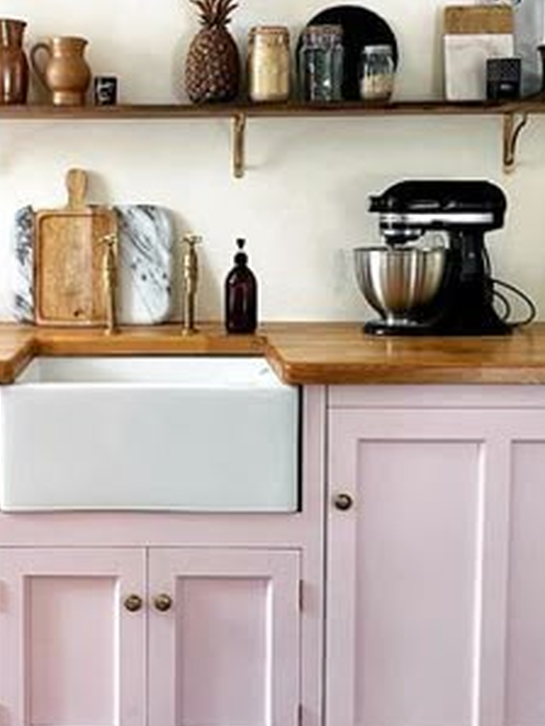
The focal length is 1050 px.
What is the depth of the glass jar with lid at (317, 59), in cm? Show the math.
Endpoints: (321, 24), (321, 104)
Actual size ≈ 18.6 cm
Size in the image = 104 - 24 = 80 px
Distance = focal length × actual size / size in the image = 1050 × 18.6 / 80 = 244.1 cm
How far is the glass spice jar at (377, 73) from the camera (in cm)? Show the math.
Endpoints: (377, 44), (377, 102)
Actual size ≈ 13.3 cm
Size in the image = 102 - 44 = 58 px
Distance = focal length × actual size / size in the image = 1050 × 13.3 / 58 = 240.8 cm
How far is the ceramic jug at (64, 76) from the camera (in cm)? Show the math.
Endpoints: (61, 36), (61, 107)
Actual size ≈ 16.6 cm
Size in the image = 107 - 36 = 71 px
Distance = focal length × actual size / size in the image = 1050 × 16.6 / 71 = 245.5 cm
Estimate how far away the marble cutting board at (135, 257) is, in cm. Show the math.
Endpoints: (11, 264), (175, 264)
Actual size ≈ 40.1 cm
Size in the image = 175 - 11 = 164 px
Distance = focal length × actual size / size in the image = 1050 × 40.1 / 164 = 256.7 cm
